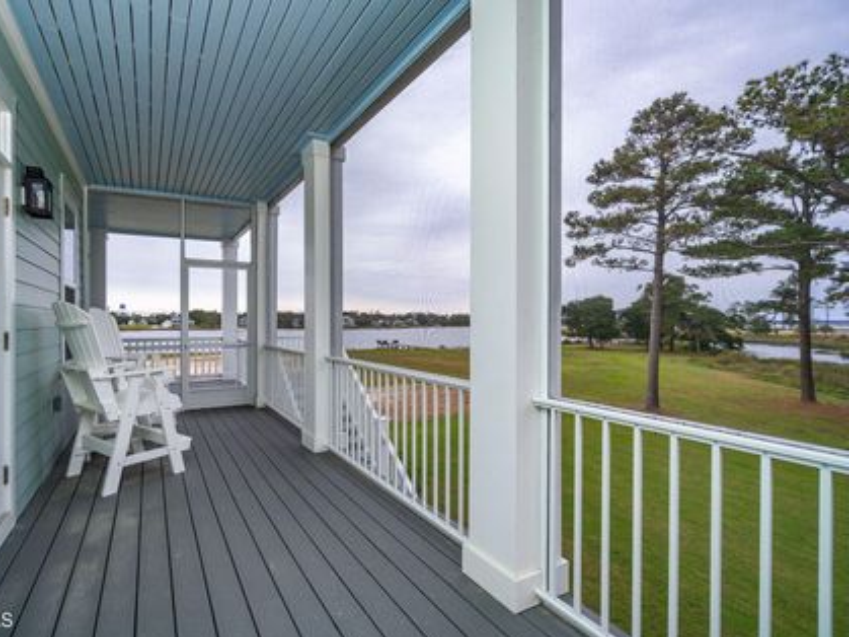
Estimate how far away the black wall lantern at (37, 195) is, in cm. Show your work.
Edges: (37, 166), (37, 218)
Physical size ≈ 32.3 cm
Apparent size = 218 − 166 = 52 px
Focal length ≈ 430 px
Depth = focal length × physical size ÷ apparent size = 430 × 32.3 ÷ 52 = 267.1 cm
